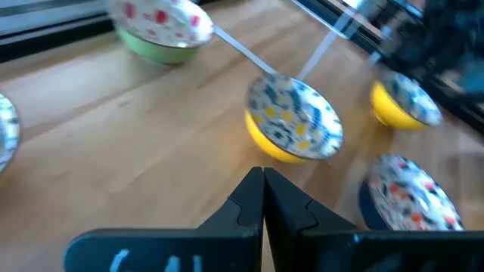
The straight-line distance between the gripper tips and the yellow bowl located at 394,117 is 14.3 inches.
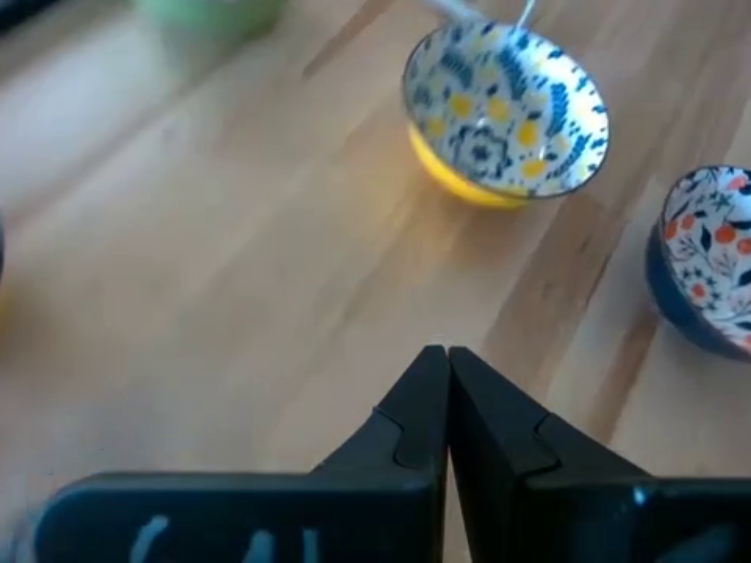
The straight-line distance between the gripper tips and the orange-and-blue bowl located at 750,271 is 11.6 inches.
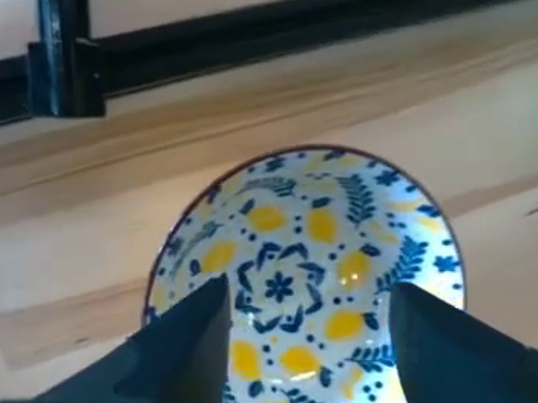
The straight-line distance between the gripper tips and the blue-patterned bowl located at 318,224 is 4.2 inches.
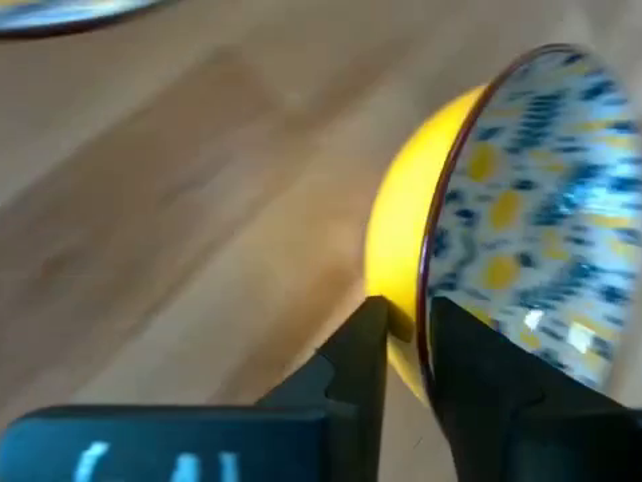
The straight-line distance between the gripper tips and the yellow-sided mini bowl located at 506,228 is 3.1 inches.
